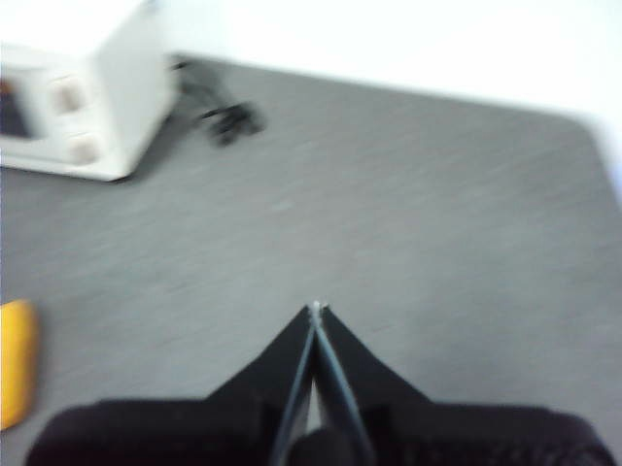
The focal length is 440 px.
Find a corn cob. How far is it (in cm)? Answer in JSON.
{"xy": [17, 373], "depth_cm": 39.9}
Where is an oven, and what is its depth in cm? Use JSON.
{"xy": [83, 108], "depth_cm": 47.8}
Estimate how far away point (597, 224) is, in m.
0.663
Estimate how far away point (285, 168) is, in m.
0.676
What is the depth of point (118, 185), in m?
0.614
